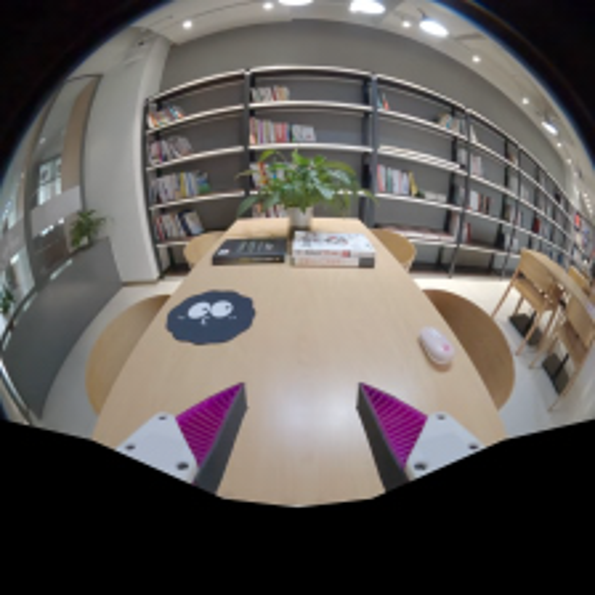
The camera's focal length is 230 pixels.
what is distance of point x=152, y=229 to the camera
That's 2.05 m.
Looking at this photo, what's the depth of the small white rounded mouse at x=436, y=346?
About 0.37 m.
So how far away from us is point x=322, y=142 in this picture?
Around 1.88 m.
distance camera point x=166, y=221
The depth is 2.11 m.
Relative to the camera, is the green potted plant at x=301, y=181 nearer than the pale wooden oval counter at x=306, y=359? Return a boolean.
false
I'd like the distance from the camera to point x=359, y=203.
About 2.17 m.
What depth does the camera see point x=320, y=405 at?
Close to 0.32 m.
